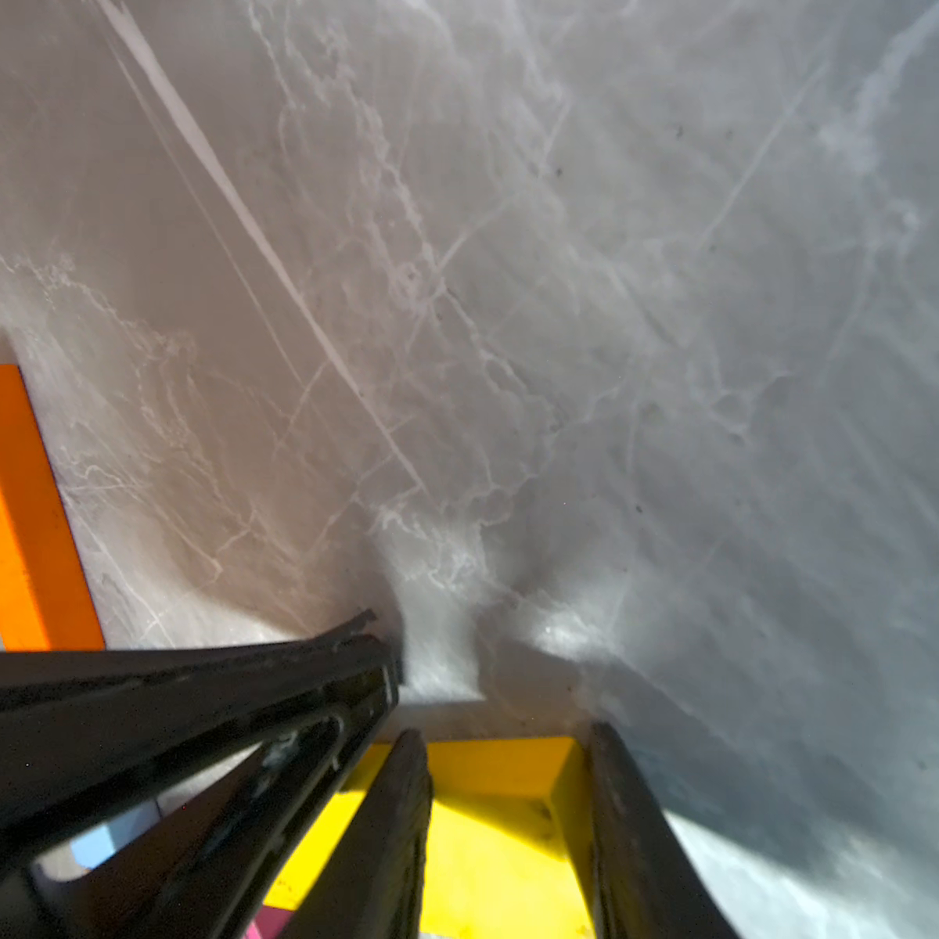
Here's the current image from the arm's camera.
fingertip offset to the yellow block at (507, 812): left: 0.001 metres, then down: 0.002 metres, then back: 0.008 metres
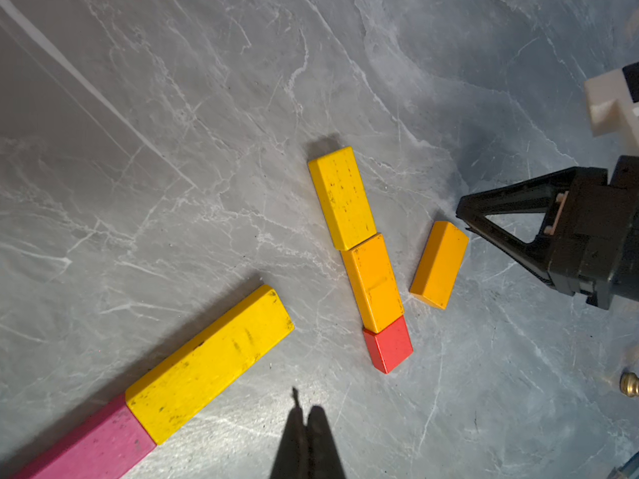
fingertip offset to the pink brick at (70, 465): left: 0.110 metres, then down: 0.072 metres, then forward: 0.032 metres
